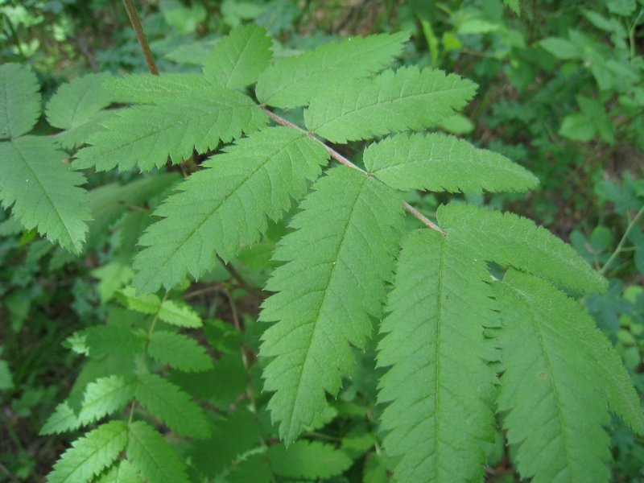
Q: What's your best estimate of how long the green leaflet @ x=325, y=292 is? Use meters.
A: 0.052 meters
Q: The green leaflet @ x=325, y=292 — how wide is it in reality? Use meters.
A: 0.021 meters
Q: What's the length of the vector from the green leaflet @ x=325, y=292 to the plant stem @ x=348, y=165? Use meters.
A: 0.034 meters
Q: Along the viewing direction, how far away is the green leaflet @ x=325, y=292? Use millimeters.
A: 99 millimeters
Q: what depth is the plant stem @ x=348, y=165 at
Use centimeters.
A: 11.9 centimeters
